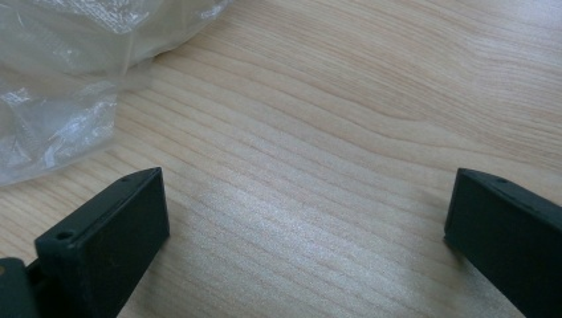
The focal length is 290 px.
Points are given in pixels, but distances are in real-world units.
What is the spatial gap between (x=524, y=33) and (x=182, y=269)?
18.1 cm

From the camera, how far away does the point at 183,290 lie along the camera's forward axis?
0.090 m

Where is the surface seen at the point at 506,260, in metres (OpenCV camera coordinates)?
(0.053, 0.024, 0.067)

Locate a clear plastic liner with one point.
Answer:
(60, 73)

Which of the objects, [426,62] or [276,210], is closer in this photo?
[276,210]

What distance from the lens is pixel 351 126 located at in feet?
0.377

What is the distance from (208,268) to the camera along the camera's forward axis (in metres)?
0.092

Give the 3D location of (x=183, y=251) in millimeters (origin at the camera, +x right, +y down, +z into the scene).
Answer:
(-32, 31, 95)

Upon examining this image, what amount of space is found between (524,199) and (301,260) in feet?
0.200

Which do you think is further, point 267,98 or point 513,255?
point 267,98

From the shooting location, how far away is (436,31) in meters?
0.138

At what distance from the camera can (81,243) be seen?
5.0 cm

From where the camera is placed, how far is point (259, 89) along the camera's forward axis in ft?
0.404

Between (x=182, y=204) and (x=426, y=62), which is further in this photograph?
(x=426, y=62)

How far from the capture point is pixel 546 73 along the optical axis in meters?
0.126

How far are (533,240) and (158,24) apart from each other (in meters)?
0.134

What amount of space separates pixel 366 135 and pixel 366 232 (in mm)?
38

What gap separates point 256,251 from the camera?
9.5 centimetres
